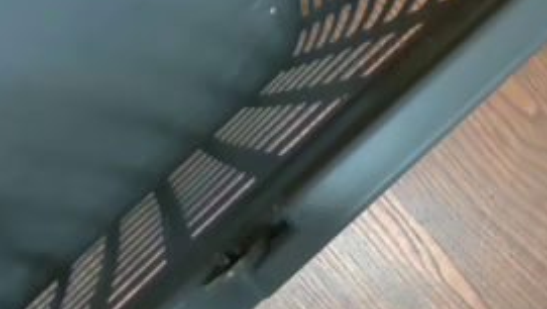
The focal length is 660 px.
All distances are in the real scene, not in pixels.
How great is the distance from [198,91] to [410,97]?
0.28m

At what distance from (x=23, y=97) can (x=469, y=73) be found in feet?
1.05

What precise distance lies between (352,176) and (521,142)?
34.2 centimetres

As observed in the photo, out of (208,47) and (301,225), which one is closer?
(301,225)

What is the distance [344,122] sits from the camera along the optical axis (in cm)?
17.5

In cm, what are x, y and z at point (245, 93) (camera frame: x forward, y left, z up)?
(42.5, 1.7, 3.8)

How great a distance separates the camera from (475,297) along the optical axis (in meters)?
0.46

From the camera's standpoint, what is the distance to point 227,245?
16.7cm

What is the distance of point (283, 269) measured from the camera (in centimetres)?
16.4

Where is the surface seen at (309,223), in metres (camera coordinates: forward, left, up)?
(0.164, -0.009, -0.017)

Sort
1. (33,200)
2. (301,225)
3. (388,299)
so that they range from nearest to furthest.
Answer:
(301,225)
(33,200)
(388,299)

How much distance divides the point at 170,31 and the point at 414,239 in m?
0.22

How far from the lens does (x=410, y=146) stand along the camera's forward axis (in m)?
0.17

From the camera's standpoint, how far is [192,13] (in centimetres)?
42.7

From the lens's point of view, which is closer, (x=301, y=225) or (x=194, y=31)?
(x=301, y=225)

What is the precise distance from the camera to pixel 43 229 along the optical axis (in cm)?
41.6

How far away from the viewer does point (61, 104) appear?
0.42 metres

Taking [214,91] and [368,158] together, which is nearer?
[368,158]

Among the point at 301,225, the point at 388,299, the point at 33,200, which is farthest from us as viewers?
the point at 388,299

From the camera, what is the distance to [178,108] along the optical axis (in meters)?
0.43

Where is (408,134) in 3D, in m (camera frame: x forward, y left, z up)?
(0.166, -0.034, 0.005)

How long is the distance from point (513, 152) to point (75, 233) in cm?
30.5
